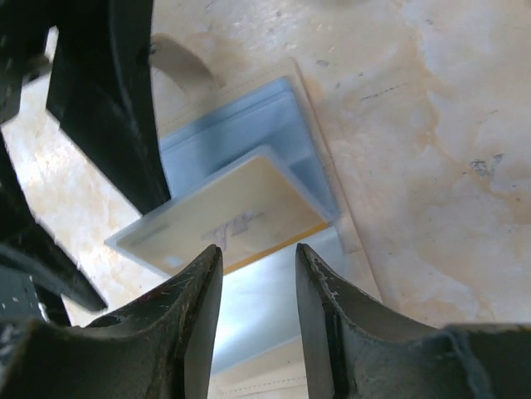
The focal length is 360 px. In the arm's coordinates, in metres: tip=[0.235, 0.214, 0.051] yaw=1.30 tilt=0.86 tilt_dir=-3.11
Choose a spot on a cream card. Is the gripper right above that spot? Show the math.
Cream card: at (231, 219)
Going straight down, the gripper lands at: (277, 241)
Error right in the image ≈ -0.015 m
Error up in the image ≈ 0.012 m
Image right, in the arm's axes = (cos(yaw), sin(yaw)) = (cos(1.30), sin(1.30)) = (0.267, 0.964)
Image up, in the arm's axes = (-sin(yaw), cos(yaw)) = (-0.964, 0.267)
Move = error right * image right + error up * image up = -0.015 * (0.267, 0.964) + 0.012 * (-0.964, 0.267) = (-0.016, -0.011) m
New position = tip + move = (0.235, 0.214) + (-0.016, -0.011) = (0.219, 0.203) m
Distance to move = sqrt((-0.016)^2 + (-0.011)^2) = 0.019 m
Lined up (within 0.02 m)? 0.019 < 0.02, so yes
